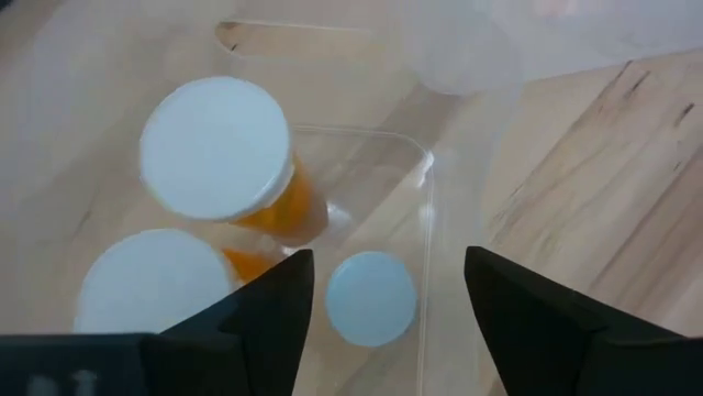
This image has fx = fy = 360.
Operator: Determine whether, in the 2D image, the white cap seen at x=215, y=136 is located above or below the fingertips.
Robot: above
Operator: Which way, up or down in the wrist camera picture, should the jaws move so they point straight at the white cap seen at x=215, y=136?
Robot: up
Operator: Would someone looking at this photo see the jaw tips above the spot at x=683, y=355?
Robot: yes
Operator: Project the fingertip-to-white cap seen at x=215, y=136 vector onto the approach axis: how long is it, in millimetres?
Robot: 10
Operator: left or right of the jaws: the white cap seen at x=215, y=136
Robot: left
